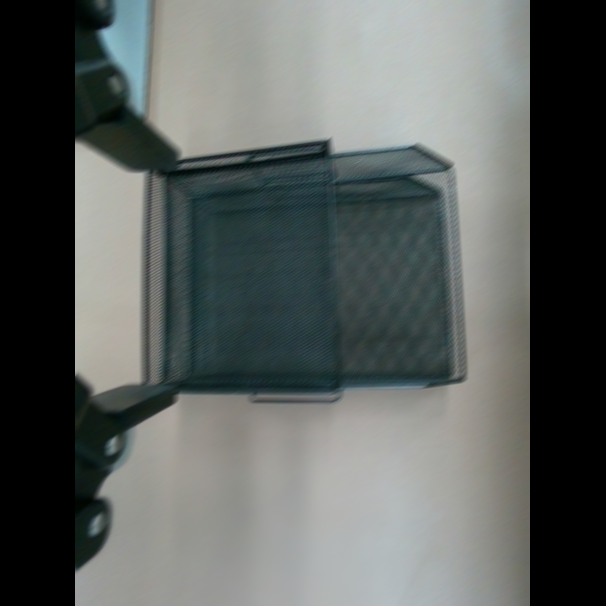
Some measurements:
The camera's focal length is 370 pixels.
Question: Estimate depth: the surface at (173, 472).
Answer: Judging by eye, the surface at (173, 472) is 51.7cm from the camera.

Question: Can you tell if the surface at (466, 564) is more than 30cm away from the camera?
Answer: Yes

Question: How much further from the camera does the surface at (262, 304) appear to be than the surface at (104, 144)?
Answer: The surface at (262, 304) sits deeper in the scene than the surface at (104, 144), by 38.1cm.

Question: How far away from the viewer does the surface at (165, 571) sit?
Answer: Looking through the camera, the surface at (165, 571) is about 50.6cm away.

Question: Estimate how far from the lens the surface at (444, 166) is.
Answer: The depth at the surface at (444, 166) is 40.9cm.

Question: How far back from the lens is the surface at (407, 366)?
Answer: Relative to the camera, the surface at (407, 366) sits at a depth of 47.4cm.

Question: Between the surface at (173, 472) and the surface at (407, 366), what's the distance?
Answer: Between the surface at (173, 472) and the surface at (407, 366), the distance is 35.8cm.

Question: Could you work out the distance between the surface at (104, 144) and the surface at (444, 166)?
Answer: The real-world distance between the surface at (104, 144) and the surface at (444, 166) is approximately 37.8cm.

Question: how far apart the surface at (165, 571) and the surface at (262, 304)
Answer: In the real scene, the surface at (165, 571) and the surface at (262, 304) are separated by 39.7cm, point to point.

